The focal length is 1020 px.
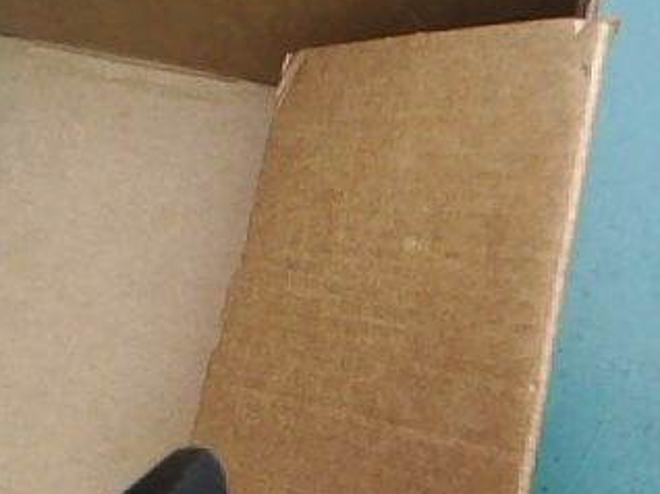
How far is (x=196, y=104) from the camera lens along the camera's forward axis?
31.4 centimetres

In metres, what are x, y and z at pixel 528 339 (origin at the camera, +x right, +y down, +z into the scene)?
(0.036, 0.017, 0.183)

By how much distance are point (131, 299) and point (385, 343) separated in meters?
0.118

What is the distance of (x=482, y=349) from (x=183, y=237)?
0.455 ft

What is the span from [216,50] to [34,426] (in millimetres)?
118

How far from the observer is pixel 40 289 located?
31.0 centimetres

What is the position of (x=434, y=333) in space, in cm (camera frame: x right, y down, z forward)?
(2.0, 1.7, 20.0)

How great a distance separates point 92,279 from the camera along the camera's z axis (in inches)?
12.14

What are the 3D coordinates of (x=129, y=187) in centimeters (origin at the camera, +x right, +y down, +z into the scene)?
(-5.8, -1.7, 31.2)

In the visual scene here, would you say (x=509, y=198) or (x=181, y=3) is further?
(x=181, y=3)

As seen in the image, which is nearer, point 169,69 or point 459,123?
point 459,123

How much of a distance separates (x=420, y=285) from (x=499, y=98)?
4.1 cm

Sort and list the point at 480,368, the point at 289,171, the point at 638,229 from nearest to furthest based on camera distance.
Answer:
1. the point at 480,368
2. the point at 289,171
3. the point at 638,229

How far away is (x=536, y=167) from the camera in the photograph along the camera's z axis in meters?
0.192

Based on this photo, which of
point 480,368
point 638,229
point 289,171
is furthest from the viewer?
point 638,229

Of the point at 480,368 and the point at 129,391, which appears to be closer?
the point at 480,368

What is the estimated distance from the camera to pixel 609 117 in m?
0.297

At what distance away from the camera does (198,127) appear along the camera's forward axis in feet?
1.026

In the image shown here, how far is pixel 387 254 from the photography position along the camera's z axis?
0.711ft

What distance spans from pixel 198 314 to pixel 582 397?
0.113 m

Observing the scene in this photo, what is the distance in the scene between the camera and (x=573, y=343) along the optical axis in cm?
28.8

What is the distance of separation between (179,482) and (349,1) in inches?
6.26

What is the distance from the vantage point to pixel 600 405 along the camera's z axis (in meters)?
0.284
